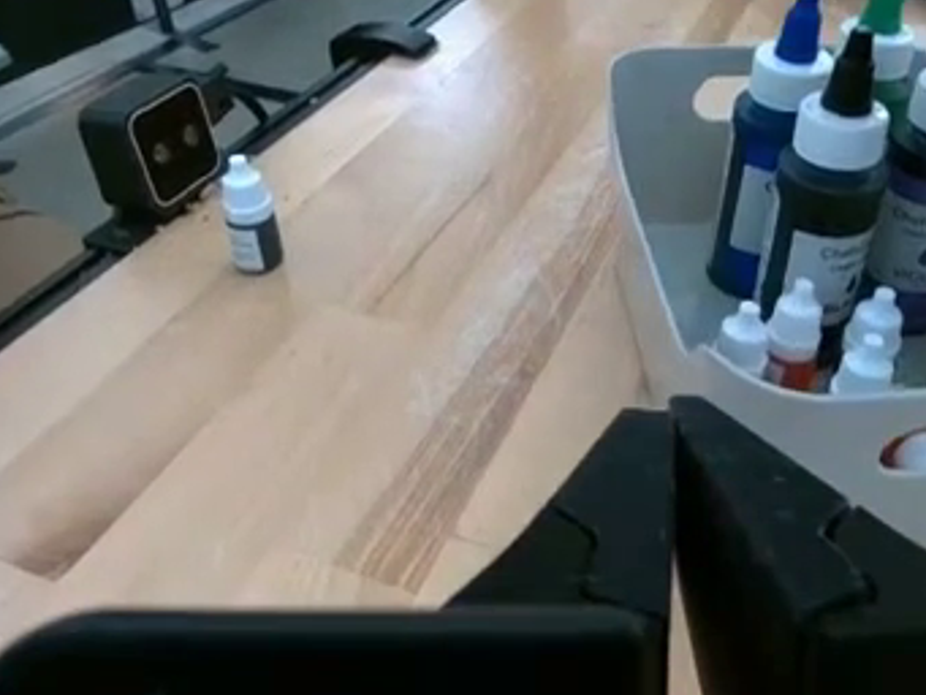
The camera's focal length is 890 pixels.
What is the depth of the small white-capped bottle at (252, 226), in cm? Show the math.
Actual span ≈ 4.6 cm
Opposite edges: (241, 157), (260, 272)
Span in the image = √((260 − 241)² + (272 − 157)²) = 117 px
Distance from the camera = focal length × actual span ÷ span in the image = 890 × 4.6 ÷ 117 = 35.0 cm
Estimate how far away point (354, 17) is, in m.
2.68
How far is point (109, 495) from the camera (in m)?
0.26
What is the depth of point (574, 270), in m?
0.36
